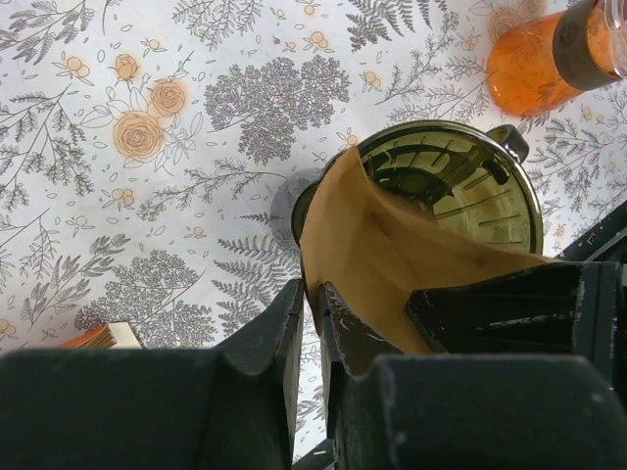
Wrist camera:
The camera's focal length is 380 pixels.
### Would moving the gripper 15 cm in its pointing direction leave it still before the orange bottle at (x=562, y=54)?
yes

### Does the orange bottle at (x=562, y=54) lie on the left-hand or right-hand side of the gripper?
In the photo, the orange bottle at (x=562, y=54) is found to the right of the gripper.

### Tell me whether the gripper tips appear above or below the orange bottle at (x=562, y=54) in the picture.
The gripper tips appear below the orange bottle at (x=562, y=54) in the picture.

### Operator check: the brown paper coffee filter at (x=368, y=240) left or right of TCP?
To grasp the brown paper coffee filter at (x=368, y=240), the jaws have to slide right.

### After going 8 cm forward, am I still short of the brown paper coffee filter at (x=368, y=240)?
no

